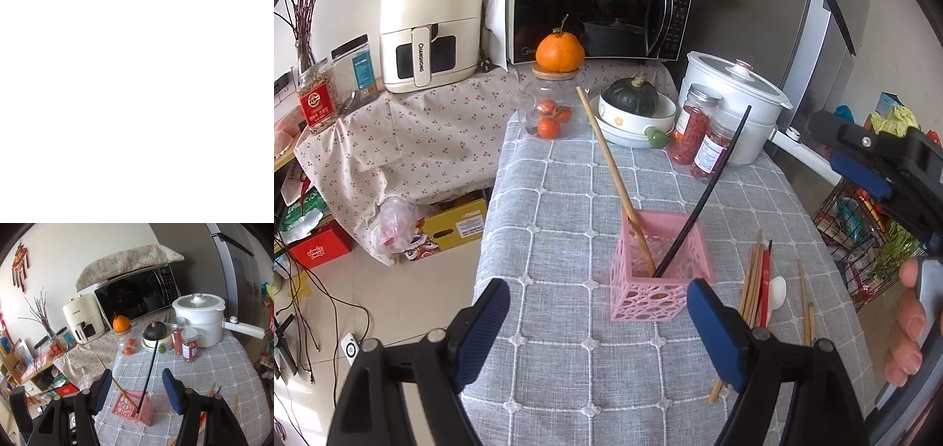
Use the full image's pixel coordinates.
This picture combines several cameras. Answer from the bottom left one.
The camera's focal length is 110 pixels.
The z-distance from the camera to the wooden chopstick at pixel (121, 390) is 250 mm.
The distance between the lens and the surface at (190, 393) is 71 mm.
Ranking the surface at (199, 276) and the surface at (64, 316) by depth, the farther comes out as the surface at (64, 316).
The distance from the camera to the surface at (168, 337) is 414 mm.
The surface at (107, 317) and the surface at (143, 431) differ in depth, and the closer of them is the surface at (143, 431).
